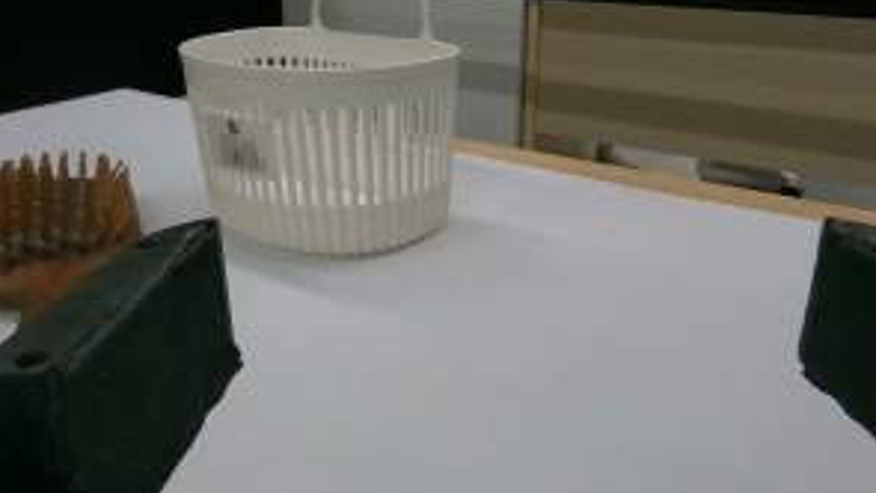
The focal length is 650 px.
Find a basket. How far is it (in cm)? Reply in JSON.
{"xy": [322, 105], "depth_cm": 30.5}
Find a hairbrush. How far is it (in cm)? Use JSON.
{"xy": [43, 215], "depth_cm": 31.4}
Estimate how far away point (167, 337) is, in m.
0.074
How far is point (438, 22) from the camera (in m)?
1.621
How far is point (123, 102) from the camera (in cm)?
65.8
